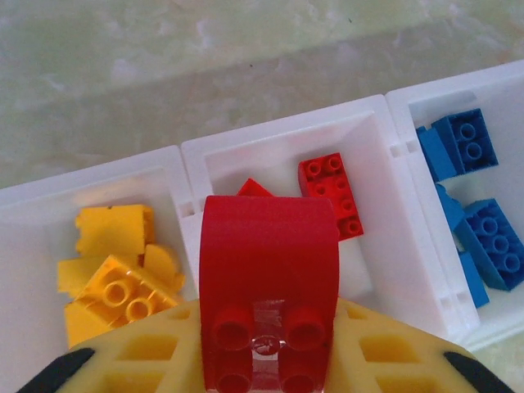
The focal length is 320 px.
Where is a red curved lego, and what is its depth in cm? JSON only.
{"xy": [270, 249], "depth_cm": 7.1}
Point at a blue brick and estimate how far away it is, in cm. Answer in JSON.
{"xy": [486, 233], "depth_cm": 24.3}
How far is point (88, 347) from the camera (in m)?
0.064
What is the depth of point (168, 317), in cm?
7.8
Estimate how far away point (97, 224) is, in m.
0.203
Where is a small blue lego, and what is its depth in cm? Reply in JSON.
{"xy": [453, 212], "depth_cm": 23.1}
